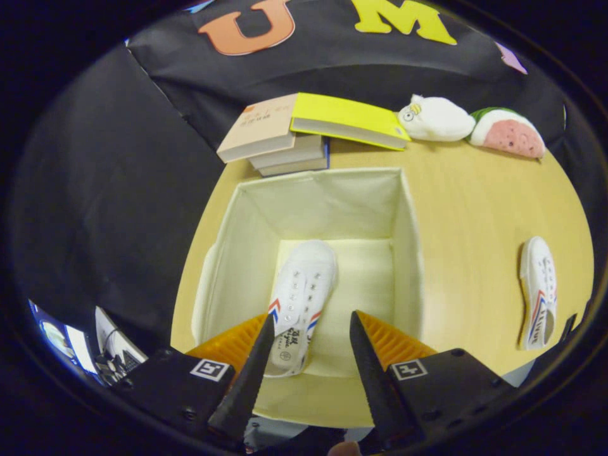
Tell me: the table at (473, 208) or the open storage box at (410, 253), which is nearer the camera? the open storage box
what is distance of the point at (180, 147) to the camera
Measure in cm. approx. 64.0 cm
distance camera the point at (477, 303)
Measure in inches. approx. 7.4 in
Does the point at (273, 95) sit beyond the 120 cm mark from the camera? no
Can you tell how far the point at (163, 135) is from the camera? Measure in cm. approx. 56.1 cm
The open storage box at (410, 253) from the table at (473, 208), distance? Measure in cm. approx. 25.7 cm
